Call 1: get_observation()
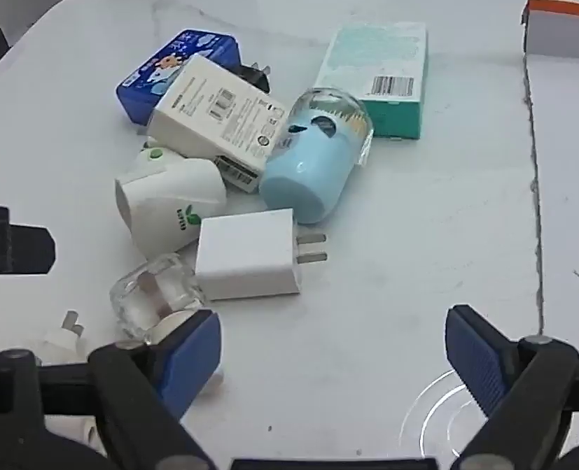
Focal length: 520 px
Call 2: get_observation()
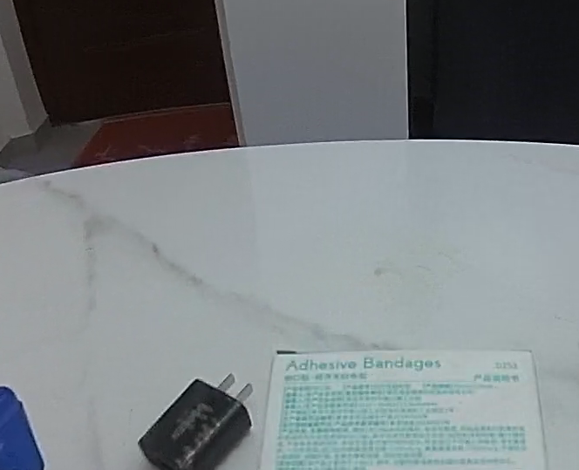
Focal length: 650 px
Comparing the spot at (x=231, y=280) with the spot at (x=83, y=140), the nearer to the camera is the spot at (x=231, y=280).
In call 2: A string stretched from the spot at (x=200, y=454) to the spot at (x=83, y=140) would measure 87.4 inches.
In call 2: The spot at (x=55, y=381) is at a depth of 14.3 inches.
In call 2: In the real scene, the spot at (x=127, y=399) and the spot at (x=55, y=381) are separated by 2.2 inches, point to point.
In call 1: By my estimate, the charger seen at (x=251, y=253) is 10.2 inches from the camera.
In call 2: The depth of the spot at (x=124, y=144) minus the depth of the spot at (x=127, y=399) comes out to 74.2 inches.
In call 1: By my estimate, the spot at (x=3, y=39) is 47.4 inches from the camera.
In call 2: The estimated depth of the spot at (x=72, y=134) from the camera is 93.9 inches.
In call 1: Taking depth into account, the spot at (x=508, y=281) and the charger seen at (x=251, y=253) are 5.1 inches apart.
